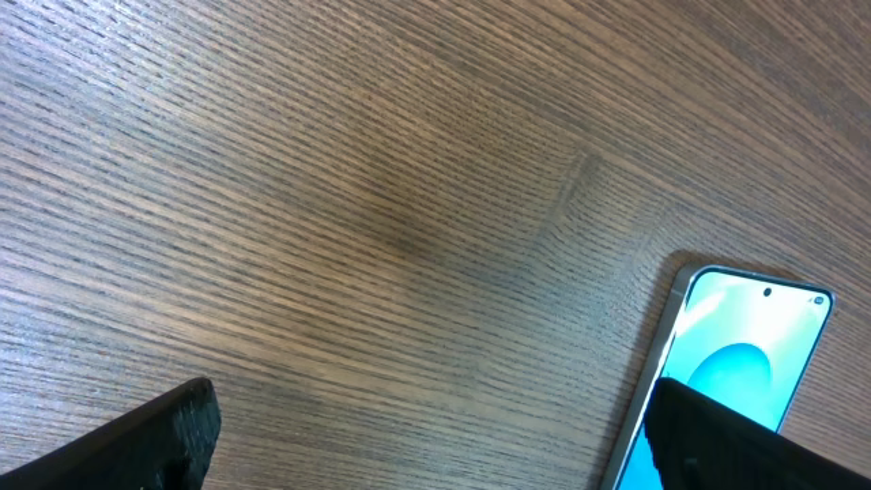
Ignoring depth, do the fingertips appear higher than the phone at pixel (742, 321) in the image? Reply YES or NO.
NO.

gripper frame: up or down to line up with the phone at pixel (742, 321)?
Down.

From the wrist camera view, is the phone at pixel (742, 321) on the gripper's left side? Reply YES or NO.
NO.

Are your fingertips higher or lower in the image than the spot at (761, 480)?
Higher.

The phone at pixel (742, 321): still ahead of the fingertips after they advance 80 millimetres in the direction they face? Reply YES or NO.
NO.

